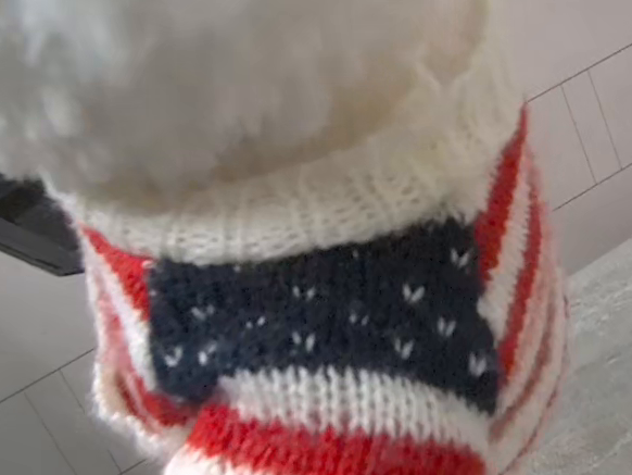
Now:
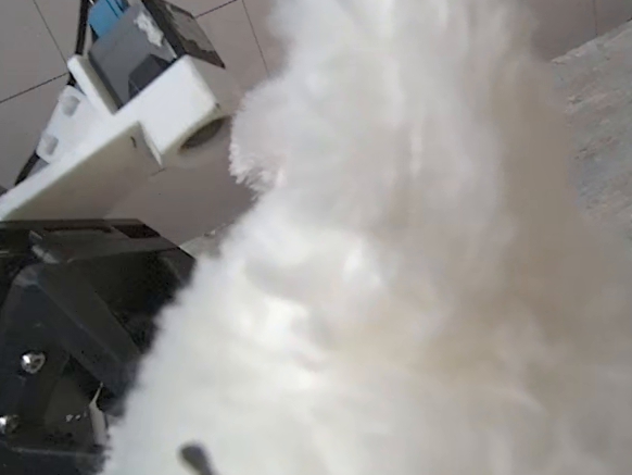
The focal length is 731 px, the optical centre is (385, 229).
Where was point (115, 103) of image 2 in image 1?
moved
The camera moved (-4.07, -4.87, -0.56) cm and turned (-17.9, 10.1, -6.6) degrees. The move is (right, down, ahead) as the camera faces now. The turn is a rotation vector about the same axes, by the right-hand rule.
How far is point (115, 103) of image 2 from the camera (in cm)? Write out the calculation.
Same point in image 1: it moved, so can't triangulate
Estimated depth ≈ 23.8 cm
